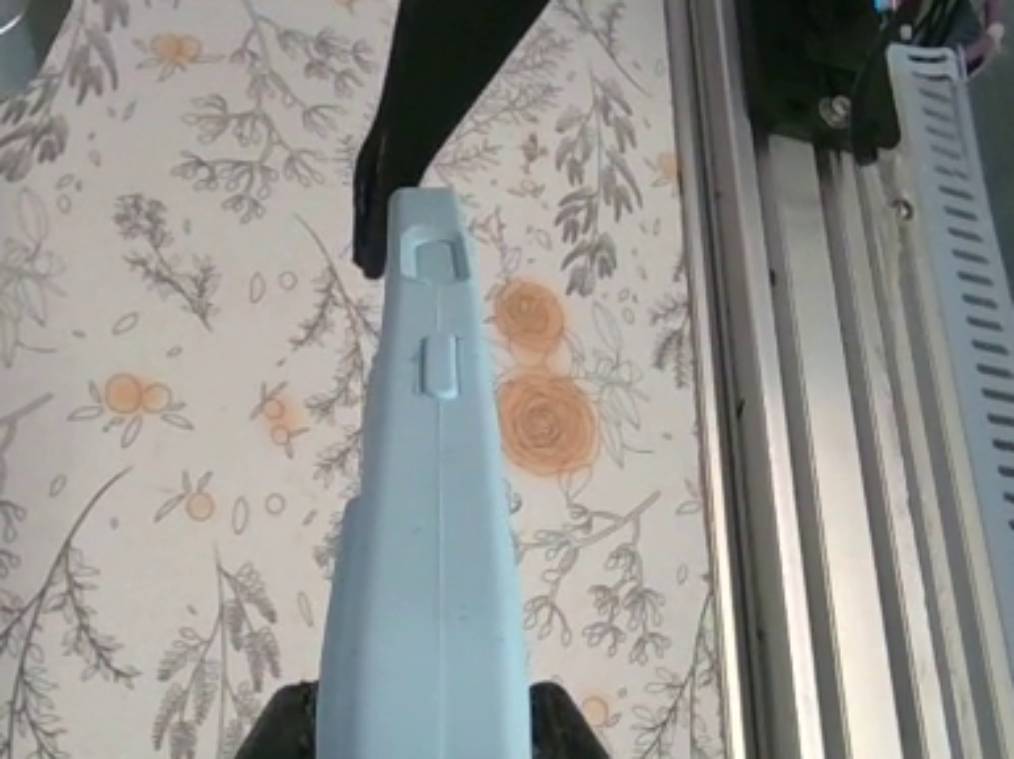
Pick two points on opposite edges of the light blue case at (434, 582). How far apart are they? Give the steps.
Real size ≈ 1.3 cm
Edge pixels: (335, 582), (517, 582)
Size in the image = 517 − 335 = 182 px
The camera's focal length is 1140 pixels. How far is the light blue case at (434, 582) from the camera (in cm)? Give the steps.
Distance = focal length × real size / size in the image = 1140 × 1.3 / 182 = 8.1 cm
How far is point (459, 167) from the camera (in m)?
0.429
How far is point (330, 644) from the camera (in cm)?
8.3
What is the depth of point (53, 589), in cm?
32.0
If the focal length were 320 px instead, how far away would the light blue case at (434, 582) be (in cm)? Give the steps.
Distance = focal length × real size / size in the image = 320 × 1.3 / 182 = 2.3 cm
